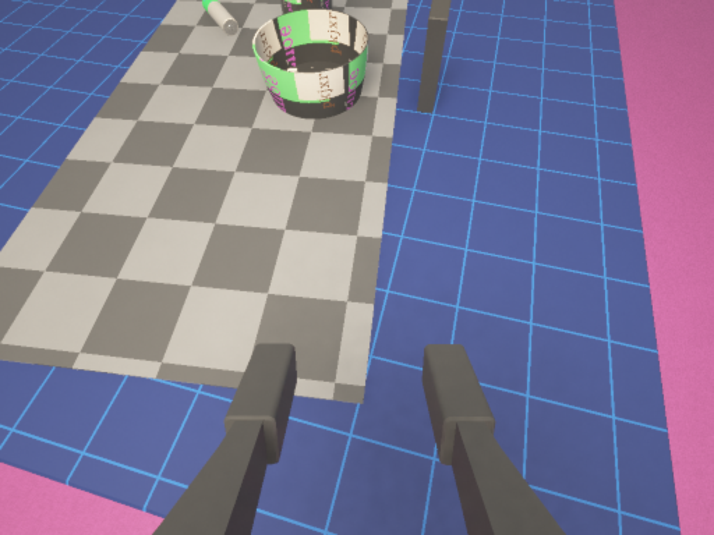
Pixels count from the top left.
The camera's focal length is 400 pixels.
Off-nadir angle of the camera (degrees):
31°
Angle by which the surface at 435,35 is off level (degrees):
90°
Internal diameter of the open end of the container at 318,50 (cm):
10.2 centimeters
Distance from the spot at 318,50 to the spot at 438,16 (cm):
15.0 centimeters
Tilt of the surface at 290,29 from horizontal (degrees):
84°
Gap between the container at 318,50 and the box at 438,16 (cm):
5.1 centimeters
